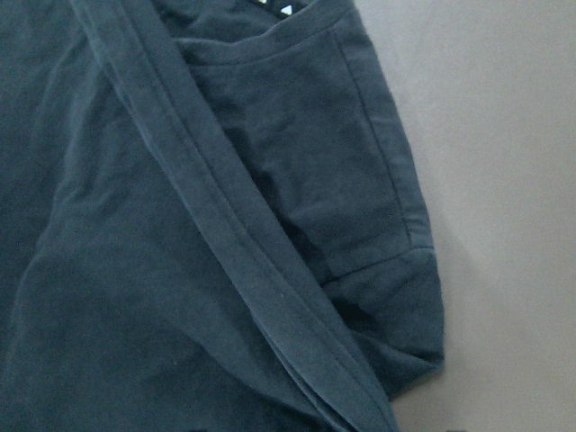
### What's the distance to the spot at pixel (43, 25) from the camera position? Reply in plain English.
Around 265 mm.

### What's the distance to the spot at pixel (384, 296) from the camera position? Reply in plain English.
Around 193 mm.

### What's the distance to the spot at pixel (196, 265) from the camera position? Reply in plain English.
Around 211 mm.

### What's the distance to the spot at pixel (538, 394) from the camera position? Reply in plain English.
Around 177 mm.

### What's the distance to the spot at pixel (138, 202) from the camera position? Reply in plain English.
Around 225 mm.

